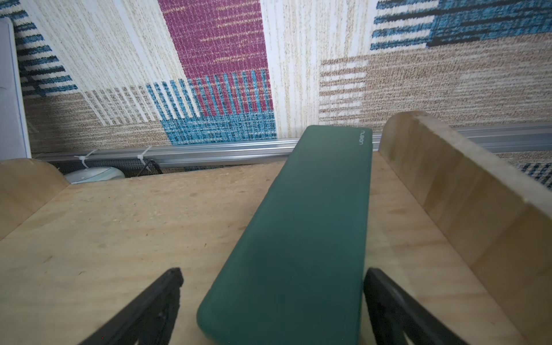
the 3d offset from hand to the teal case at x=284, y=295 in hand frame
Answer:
right by 5 millimeters, down by 4 millimeters, back by 4 millimeters
